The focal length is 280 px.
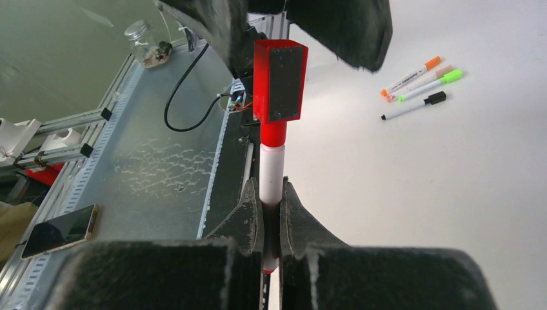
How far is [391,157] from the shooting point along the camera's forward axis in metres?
0.425

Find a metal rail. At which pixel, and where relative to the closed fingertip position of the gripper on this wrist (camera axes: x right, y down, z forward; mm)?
(98, 150), offset (-448, -29, 549)

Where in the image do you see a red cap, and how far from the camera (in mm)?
(278, 81), 81 mm

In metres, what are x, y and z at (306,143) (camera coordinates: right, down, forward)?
(0.055, -0.020, 0.495)

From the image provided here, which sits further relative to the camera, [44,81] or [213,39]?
[44,81]

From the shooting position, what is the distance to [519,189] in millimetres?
343

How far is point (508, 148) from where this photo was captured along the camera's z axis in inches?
14.75

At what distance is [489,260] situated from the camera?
1.029 ft

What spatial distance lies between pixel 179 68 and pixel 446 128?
68.1cm

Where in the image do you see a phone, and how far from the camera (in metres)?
(59, 229), 0.564 metres

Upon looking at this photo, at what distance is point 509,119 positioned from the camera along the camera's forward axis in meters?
0.396

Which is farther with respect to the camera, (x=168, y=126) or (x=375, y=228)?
(x=168, y=126)

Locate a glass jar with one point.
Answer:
(145, 41)

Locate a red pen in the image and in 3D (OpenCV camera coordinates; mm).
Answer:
(271,171), at (-1, 6, 101)

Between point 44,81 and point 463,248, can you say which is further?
point 44,81

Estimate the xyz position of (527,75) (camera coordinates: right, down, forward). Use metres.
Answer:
(0.389, -0.122, 0.425)

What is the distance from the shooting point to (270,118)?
87mm

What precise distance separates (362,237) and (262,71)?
0.346 meters

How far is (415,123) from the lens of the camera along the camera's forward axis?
0.443m

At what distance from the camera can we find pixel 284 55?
77 millimetres

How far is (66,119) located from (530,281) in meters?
1.057

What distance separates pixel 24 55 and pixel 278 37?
1.508 meters
